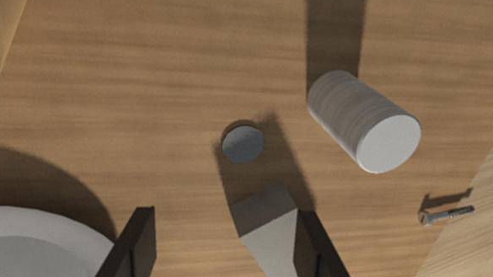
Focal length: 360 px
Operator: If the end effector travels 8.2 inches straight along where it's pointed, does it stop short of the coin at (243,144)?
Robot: No
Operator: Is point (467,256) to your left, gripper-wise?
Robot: No
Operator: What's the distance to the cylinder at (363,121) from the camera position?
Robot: 6.2 inches
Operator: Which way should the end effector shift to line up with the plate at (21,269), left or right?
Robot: Left
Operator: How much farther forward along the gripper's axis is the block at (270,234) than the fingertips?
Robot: 4.1 inches
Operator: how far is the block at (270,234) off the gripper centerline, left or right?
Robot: Right by 1.0 inches
